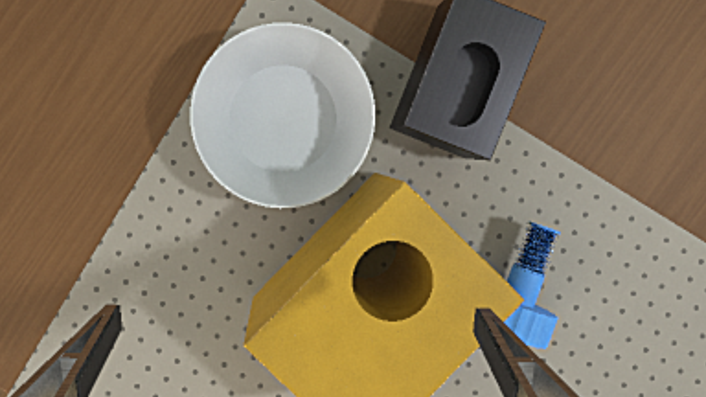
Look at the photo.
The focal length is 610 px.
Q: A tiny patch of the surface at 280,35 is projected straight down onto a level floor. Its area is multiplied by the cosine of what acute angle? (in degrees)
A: 69°.
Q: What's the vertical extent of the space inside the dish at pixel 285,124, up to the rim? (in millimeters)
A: 32 millimetres.
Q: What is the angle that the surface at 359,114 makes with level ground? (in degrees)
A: 67°.
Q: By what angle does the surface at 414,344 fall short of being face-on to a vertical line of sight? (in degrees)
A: 0°.
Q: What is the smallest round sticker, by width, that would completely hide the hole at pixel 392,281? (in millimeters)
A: 32 millimetres.
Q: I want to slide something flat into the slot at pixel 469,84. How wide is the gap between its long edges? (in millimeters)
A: 21 millimetres.
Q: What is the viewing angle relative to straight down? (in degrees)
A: 8°.
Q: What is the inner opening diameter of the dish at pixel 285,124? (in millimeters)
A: 82 millimetres.
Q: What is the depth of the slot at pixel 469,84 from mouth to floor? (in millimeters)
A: 13 millimetres.
